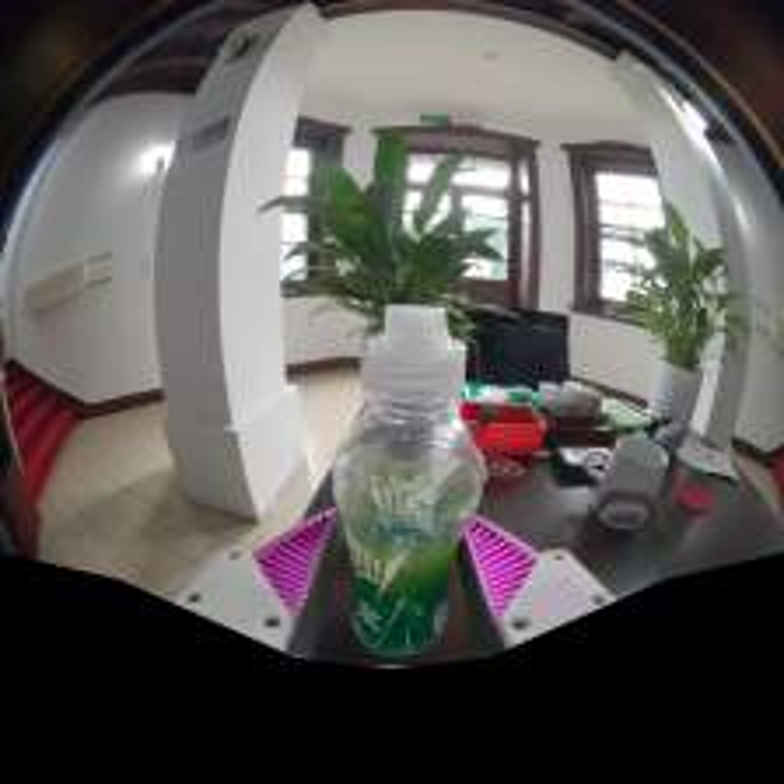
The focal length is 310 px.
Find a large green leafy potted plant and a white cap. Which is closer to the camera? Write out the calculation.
Large green leafy potted plant: pixel (432, 271), depth: about 47.9 cm
White cap: pixel (414, 362), depth: about 8.4 cm
Comparison: 8.4 < 47.9
Closer: white cap
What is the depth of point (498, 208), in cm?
300.9
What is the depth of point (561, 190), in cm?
246.4
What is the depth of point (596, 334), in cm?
277.8
